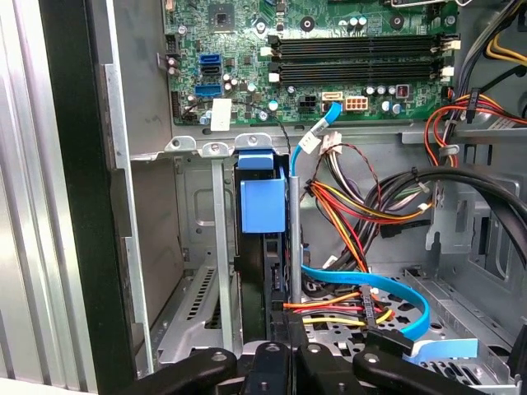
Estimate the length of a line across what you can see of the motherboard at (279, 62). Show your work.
Real size ≈ 23.2 cm
Edges: (166, 62), (453, 62)
Size in the image = 453 − 166 = 287 px
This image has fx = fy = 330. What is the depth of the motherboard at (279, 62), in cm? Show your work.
Distance = focal length × real size ÷ size in the image = 330 × 23.2 ÷ 287 = 26.7 cm
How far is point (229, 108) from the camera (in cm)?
22.9
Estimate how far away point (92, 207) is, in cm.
14.2
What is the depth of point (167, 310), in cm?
25.5
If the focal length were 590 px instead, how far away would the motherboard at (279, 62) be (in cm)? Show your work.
Distance = focal length × real size ÷ size in the image = 590 × 23.2 ÷ 287 = 47.7 cm
